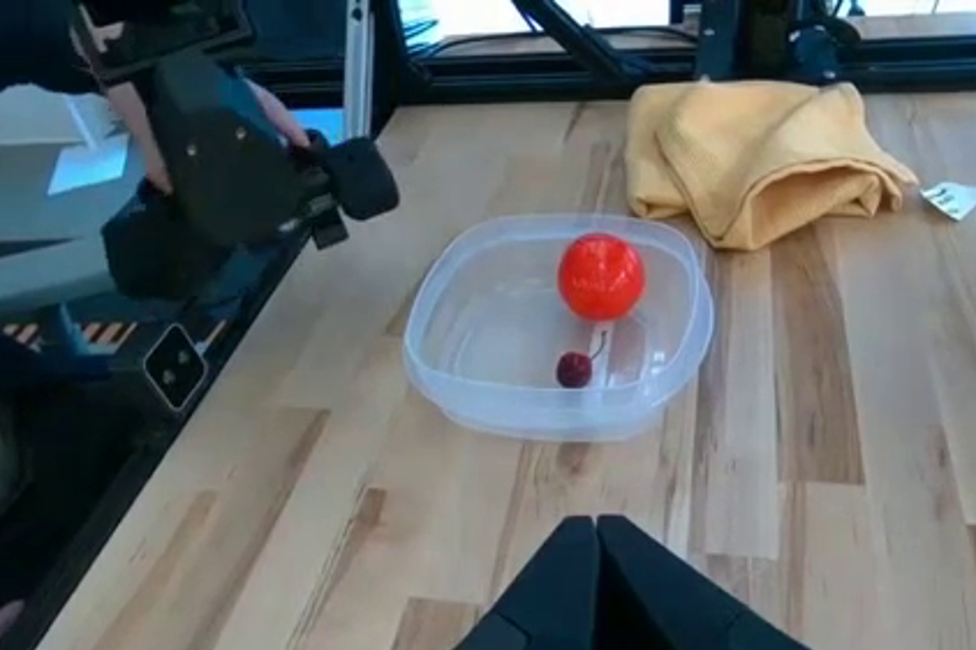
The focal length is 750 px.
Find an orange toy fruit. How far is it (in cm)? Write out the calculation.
Pixel: (600, 276)
Opposite edges: (602, 234), (602, 320)
Apparent span = 320 - 234 = 86 px
Physical span ≈ 5.3 cm
Distance = focal length · physical span / apparent span = 750 · 5.3 / 86 = 46.2 cm
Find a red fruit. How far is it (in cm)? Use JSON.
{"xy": [574, 366], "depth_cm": 45.1}
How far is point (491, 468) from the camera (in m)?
0.43
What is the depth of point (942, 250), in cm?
52.1
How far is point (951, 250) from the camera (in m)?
0.52
